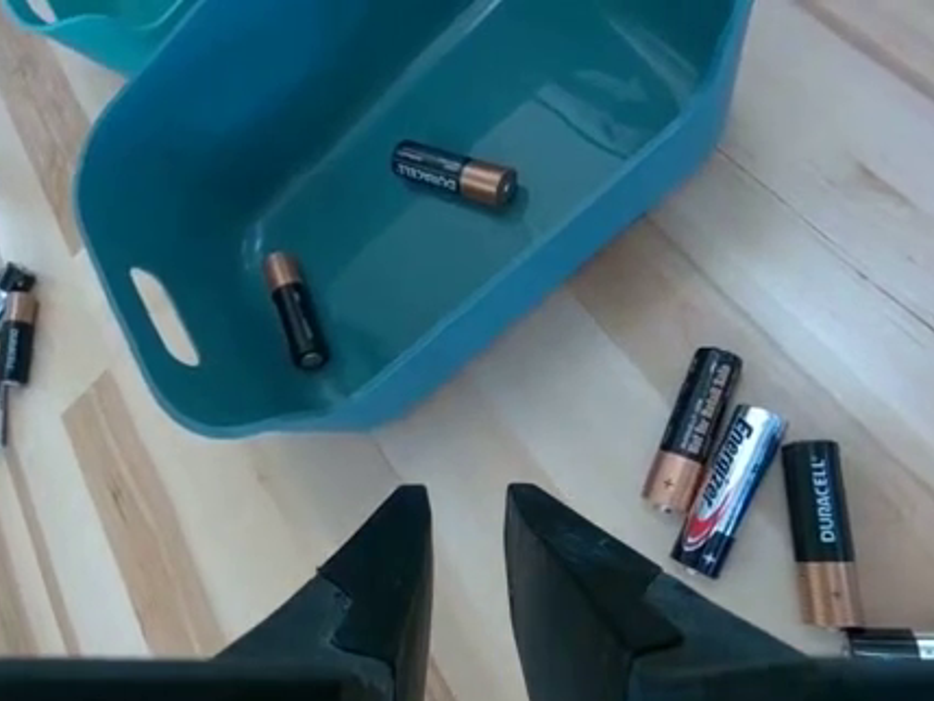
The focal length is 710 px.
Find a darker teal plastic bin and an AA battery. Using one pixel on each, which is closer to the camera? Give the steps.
Darker teal plastic bin: at (571, 88), depth ≈ 25.5 cm
AA battery: at (817, 510), depth ≈ 18.6 cm
Depths: 18.6 < 25.5
Answer: AA battery
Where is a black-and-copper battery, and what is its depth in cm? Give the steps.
Position in the image: (717, 366)
Edges: (661, 511), (722, 350)
Apparent size = √((722 - 661)² + (511 - 350)²) = 172 px
Real size ≈ 5.0 cm
Depth = focal length × real size / apparent size = 710 × 5.0 / 172 = 20.6 cm
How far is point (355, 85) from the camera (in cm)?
28.5
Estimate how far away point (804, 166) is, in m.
0.22
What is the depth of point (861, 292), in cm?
20.2
